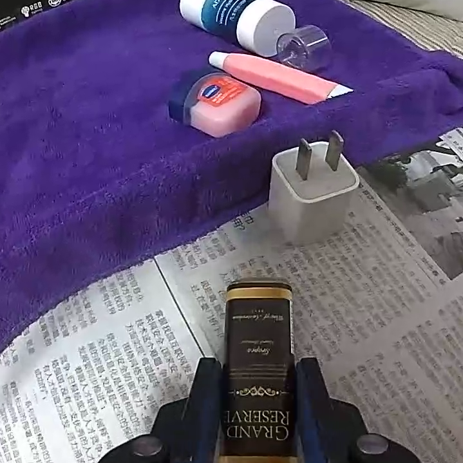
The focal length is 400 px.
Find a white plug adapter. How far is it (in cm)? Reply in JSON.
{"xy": [313, 194], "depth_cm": 13.3}
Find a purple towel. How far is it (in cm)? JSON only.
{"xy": [70, 158], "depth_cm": 17.2}
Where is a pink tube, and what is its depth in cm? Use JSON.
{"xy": [283, 78], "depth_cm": 18.7}
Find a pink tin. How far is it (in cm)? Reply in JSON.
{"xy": [216, 104], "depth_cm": 16.3}
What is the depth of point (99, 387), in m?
0.125
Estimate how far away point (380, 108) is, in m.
0.153
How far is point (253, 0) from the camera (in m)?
0.192
